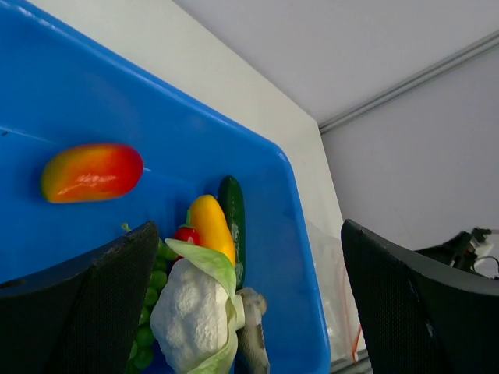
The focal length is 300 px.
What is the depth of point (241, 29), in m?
0.691
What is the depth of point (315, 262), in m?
0.664
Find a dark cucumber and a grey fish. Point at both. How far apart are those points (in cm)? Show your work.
Dark cucumber: pixel (231, 200), depth ~ 43.8 cm
Grey fish: pixel (252, 343), depth ~ 27.9 cm
Gap across the image ~ 12.9 cm
Depth gap = 43.8 - 27.9 = 15.9 cm
Total distance = sqrt(gap across the image**2 + depth gap**2) = sqrt(12.9**2 + 15.9**2) = 20.5 cm
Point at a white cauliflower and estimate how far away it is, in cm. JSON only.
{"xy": [189, 313], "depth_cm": 24.9}
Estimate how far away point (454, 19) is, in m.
0.742
